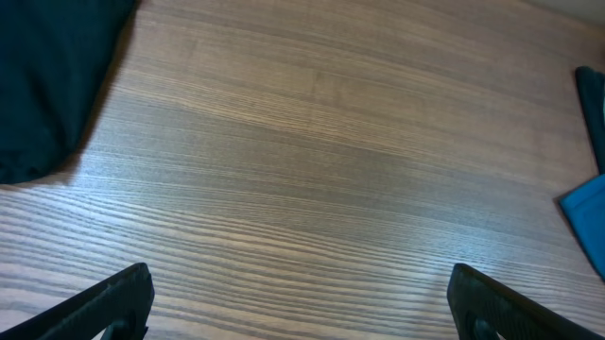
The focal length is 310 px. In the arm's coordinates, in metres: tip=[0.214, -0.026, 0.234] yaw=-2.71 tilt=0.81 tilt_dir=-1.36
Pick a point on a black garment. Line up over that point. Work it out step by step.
Black garment: at (60, 33)
Spot straight below the gripper: (249, 275)
Error right in the image ≈ -0.221 m
Error up in the image ≈ 0.244 m
Image right, in the arm's axes = (cos(yaw), sin(yaw)) = (cos(-2.71), sin(-2.71)) = (-0.908, -0.418)
Image up, in the arm's axes = (-sin(yaw), cos(yaw)) = (0.418, -0.908)
Move = error right · image right + error up · image up = -0.221 · (-0.908, -0.418) + 0.244 · (0.418, -0.908) = (0.303, -0.129) m
Target = tip + move = (0.214, -0.026) + (0.303, -0.129) = (0.517, -0.155) m
Distance to move = √(0.303² + (-0.129)²) = 0.329 m
Lined up before moving (within 0.02 m)? 0.329 ≥ 0.02, so no
